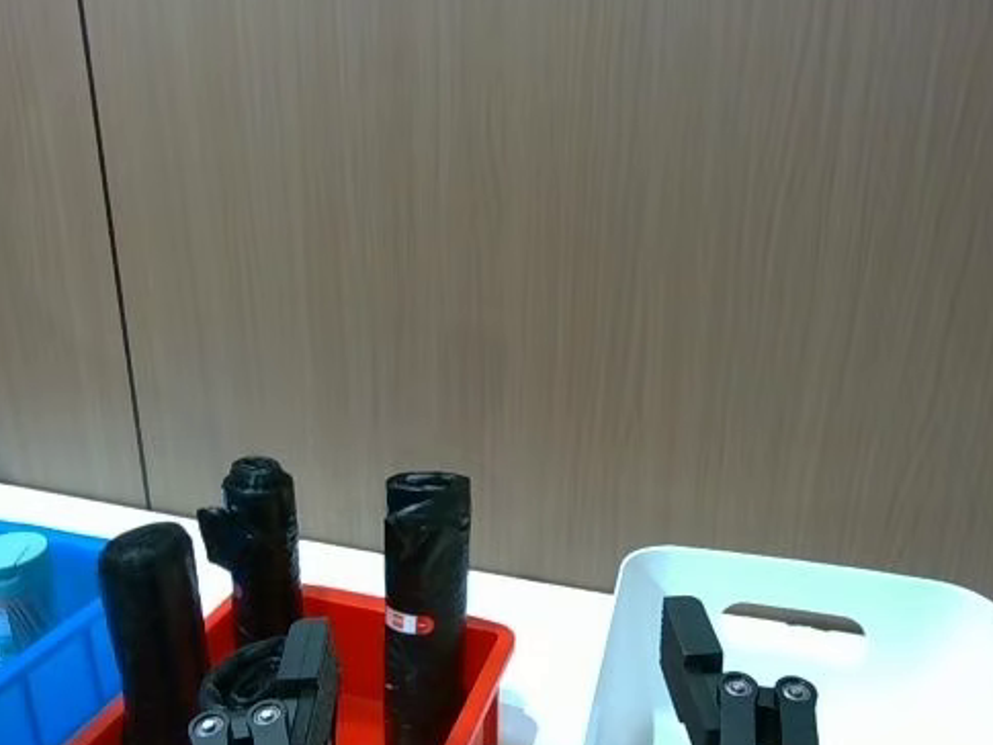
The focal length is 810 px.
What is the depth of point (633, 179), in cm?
52.3
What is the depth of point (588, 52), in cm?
50.6
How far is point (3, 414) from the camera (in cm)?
75.9
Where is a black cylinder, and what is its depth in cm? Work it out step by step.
Location: (426, 527)
Edge pixels: (385, 620), (463, 620)
Size in pixels = 463 − 385 = 78 px
Real size ≈ 4.2 cm
Distance = focal length × real size / size in pixels = 810 × 4.2 / 78 = 43.6 cm
